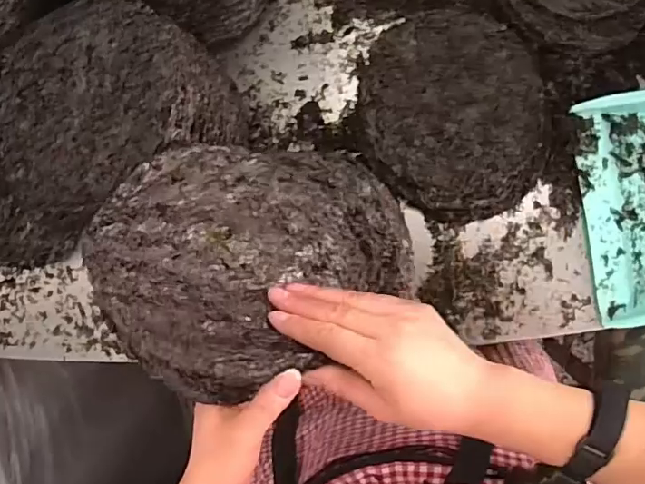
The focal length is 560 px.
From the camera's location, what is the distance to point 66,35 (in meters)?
0.437

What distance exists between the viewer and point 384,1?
0.598 m

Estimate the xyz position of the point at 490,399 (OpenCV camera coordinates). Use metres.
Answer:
(0.106, 0.100, 0.332)

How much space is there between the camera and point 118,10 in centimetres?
43.0

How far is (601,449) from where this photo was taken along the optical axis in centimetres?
31.1

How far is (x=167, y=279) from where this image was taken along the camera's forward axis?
0.358 meters

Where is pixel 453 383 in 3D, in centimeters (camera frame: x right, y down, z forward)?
(8.1, 8.7, 33.1)

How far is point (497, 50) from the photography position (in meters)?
0.550

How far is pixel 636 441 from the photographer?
308mm

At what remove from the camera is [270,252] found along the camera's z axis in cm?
40.6

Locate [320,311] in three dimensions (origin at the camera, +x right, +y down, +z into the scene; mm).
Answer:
(-1, 45, 355)

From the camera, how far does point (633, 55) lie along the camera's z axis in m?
0.555
